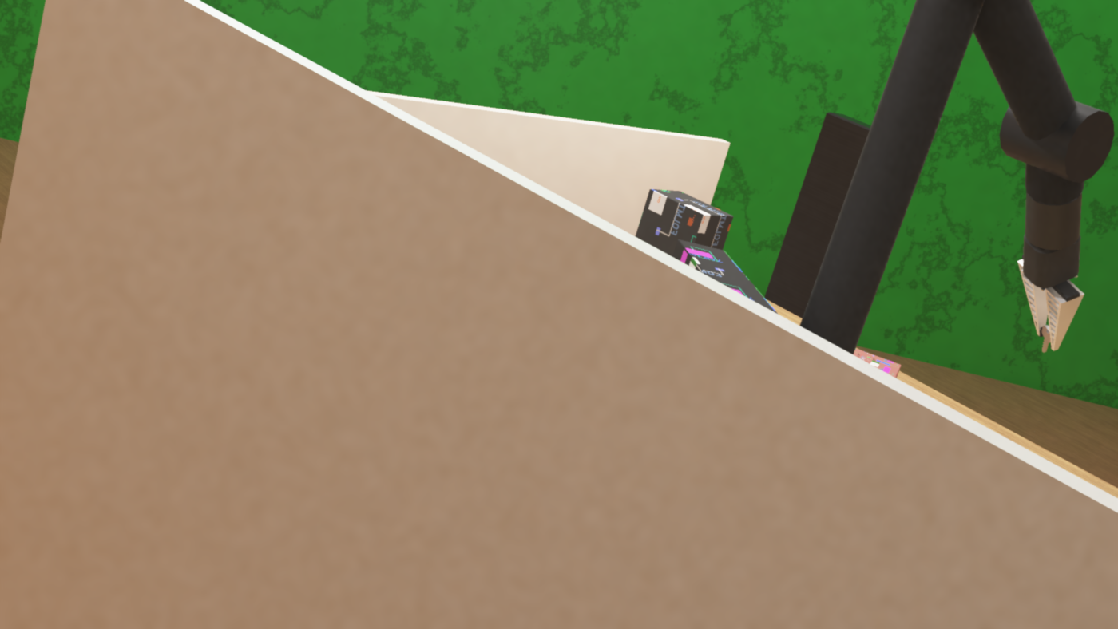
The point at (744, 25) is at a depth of 476 cm.
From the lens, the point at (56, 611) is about 151 cm away.
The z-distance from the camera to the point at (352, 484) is 115 cm.
